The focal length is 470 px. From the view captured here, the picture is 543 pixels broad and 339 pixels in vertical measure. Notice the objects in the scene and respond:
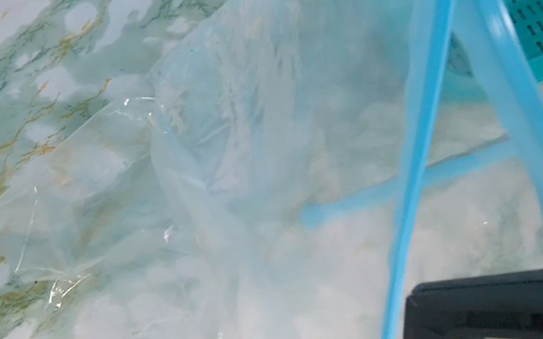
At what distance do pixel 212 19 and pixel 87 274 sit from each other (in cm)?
21.1

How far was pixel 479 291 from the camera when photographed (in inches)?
4.29

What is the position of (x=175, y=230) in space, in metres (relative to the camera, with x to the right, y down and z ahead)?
(-0.068, 0.042, 0.339)

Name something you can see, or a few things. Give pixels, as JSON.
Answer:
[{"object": "blue zipper strip", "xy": [409, 185]}]

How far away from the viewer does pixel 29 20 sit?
0.40 m

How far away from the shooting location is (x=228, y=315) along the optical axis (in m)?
0.32

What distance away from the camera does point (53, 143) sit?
0.37 m

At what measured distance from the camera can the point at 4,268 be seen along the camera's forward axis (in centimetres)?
33.5

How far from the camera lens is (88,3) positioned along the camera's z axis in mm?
407

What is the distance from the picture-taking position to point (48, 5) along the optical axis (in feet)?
1.34

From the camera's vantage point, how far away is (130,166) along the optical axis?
1.173ft

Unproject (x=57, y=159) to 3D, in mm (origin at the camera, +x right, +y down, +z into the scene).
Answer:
(-161, -6, 362)
